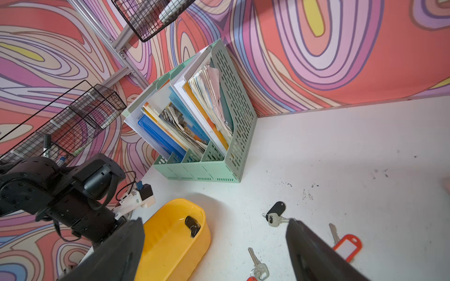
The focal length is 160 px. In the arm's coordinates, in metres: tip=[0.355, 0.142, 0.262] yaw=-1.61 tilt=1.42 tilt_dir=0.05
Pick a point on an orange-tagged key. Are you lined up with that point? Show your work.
Orange-tagged key: pixel (349, 246)
Where the gripper would land, going straight down: below the image
Error right in the image ≈ 0.098 m
Error up in the image ≈ 0.061 m
Image right, in the arm's axes = (cos(yaw), sin(yaw)) = (cos(-1.61), sin(-1.61)) = (-0.039, -0.999)
Image up, in the arm's axes = (-sin(yaw), cos(yaw)) = (0.999, -0.039)
Move = error right · image right + error up · image up = 0.098 · (-0.039, -0.999) + 0.061 · (0.999, -0.039) = (0.057, -0.100) m
Target = tip + move = (0.355, 0.142) + (0.057, -0.100) = (0.412, 0.042) m
Distance to move = √(0.057² + (-0.100)²) = 0.115 m
Lined up (within 0.02 m)? 0.115 ≥ 0.02, so no
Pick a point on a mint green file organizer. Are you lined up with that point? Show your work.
Mint green file organizer: pixel (216, 168)
Where the gripper would land, going straight down: below the image
Error right in the image ≈ -0.108 m
Error up in the image ≈ 0.255 m
Image right, in the arm's axes = (cos(yaw), sin(yaw)) = (cos(-1.61), sin(-1.61)) = (-0.039, -0.999)
Image up, in the arm's axes = (-sin(yaw), cos(yaw)) = (0.999, -0.039)
Move = error right · image right + error up · image up = -0.108 · (-0.039, -0.999) + 0.255 · (0.999, -0.039) = (0.259, 0.098) m
Target = tip + move = (0.355, 0.142) + (0.259, 0.098) = (0.614, 0.240) m
Distance to move = √(0.259² + 0.098²) = 0.277 m
Lined up (within 0.02 m)? 0.277 ≥ 0.02, so no
